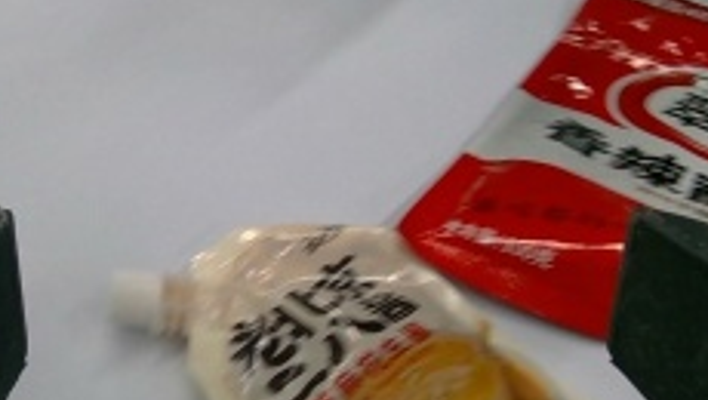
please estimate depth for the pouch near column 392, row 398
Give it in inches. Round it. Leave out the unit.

8

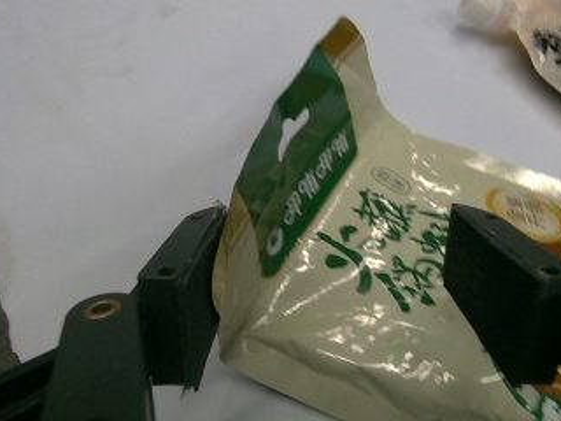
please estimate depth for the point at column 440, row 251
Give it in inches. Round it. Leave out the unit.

6

